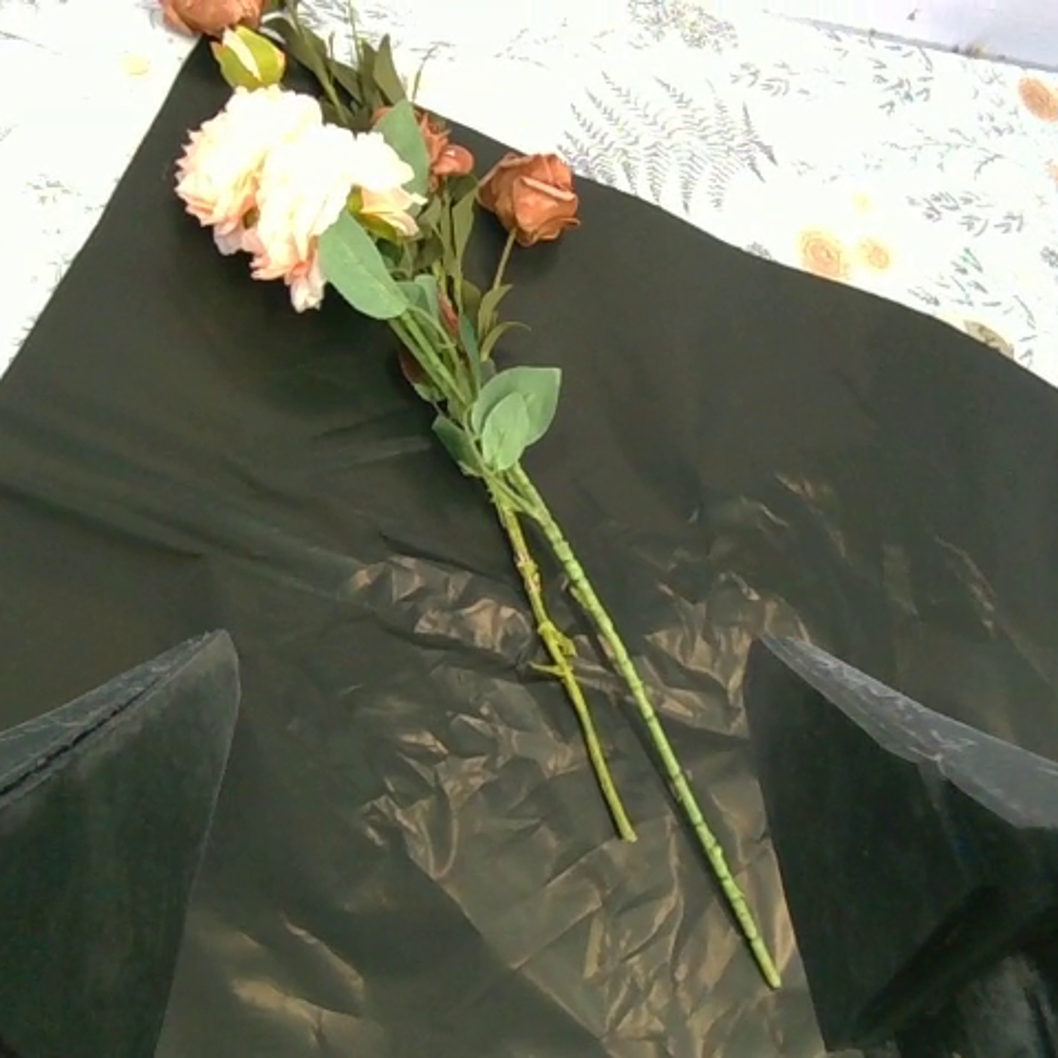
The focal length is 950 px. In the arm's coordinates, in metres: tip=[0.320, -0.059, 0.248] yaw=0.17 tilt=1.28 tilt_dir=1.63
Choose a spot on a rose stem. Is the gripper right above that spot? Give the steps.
Rose stem: at (536, 508)
Spot straight below the gripper: (290, 811)
Offset right in the picture: about 0.090 m
Offset up in the picture: about 0.126 m
Picture right, in the arm's axes = (cos(yaw), sin(yaw)) = (cos(0.17), sin(0.17)) = (0.986, 0.169)
Picture up, in the arm's axes = (-sin(yaw), cos(yaw)) = (-0.169, 0.986)
Move = offset right * picture right + offset up * picture up = 0.090 * (0.986, 0.169) + 0.126 * (-0.169, 0.986) = (0.067, 0.139) m
Goal = tip + move = (0.320, -0.059) + (0.067, 0.139) = (0.387, 0.080) m
Distance to move = sqrt(0.067^2 + 0.139^2) = 0.154 m
Lined up (within 0.02 m)? 0.154 >= 0.02, so no
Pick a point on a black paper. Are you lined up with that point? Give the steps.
Black paper: at (807, 468)
Spot straight below the gripper: (290, 811)
Offset right in the picture: about 0.246 m
Offset up in the picture: about 0.178 m
Picture right, in the arm's axes = (cos(yaw), sin(yaw)) = (cos(0.17), sin(0.17)) = (0.986, 0.169)
Picture up, in the arm's axes = (-sin(yaw), cos(yaw)) = (-0.169, 0.986)
Move = offset right * picture right + offset up * picture up = 0.246 * (0.986, 0.169) + 0.178 * (-0.169, 0.986) = (0.212, 0.217) m
Goal = tip + move = (0.320, -0.059) + (0.212, 0.217) = (0.532, 0.158) m
Distance to move = sqrt(0.212^2 + 0.217^2) = 0.303 m
Lined up (within 0.02 m)? 0.303 >= 0.02, so no
